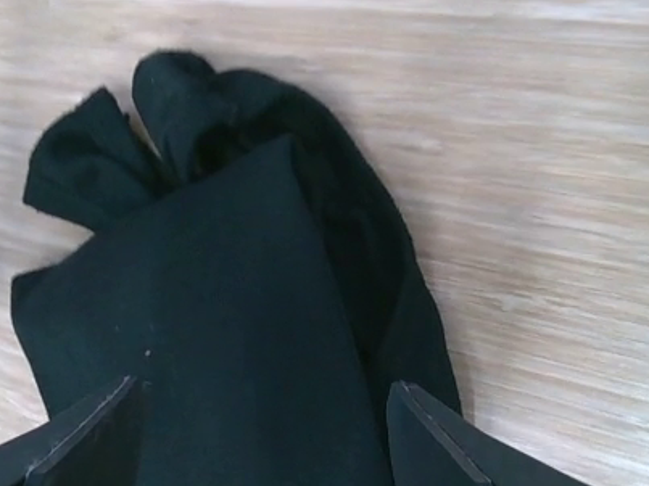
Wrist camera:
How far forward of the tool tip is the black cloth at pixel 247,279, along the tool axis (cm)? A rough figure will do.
6
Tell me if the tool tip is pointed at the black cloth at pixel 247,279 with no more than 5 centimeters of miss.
Yes
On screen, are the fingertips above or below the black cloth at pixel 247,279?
Below
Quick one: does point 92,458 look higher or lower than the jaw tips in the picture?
Lower
